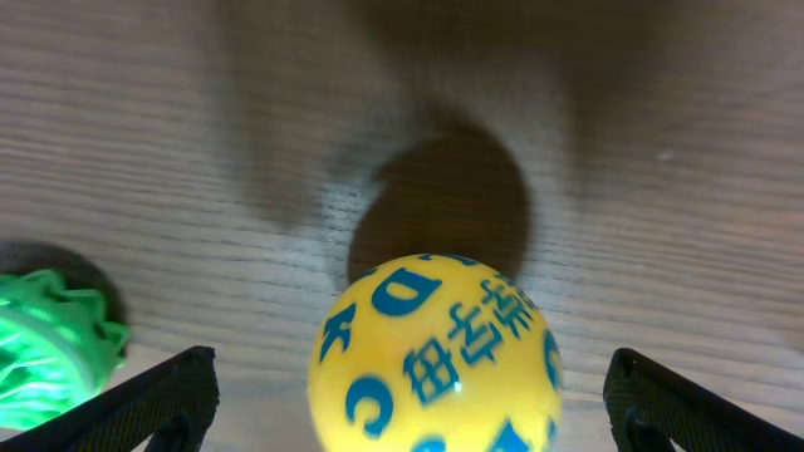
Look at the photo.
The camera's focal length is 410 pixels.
Operator: If the yellow ball at (436, 359) and the green ribbed round toy at (63, 344) traded places in a tray, with the yellow ball at (436, 359) moving to where the green ribbed round toy at (63, 344) is, which way in the image would the yellow ball at (436, 359) move, right or left?
Robot: left
Operator: If a push sent the yellow ball at (436, 359) sliding toward the green ribbed round toy at (63, 344), which direction would it head from the camera's viewpoint, left or right?
Robot: left
Operator: To get the green ribbed round toy at (63, 344) sharp after focusing on the yellow ball at (436, 359), would the focus have to move farther out?
Robot: yes
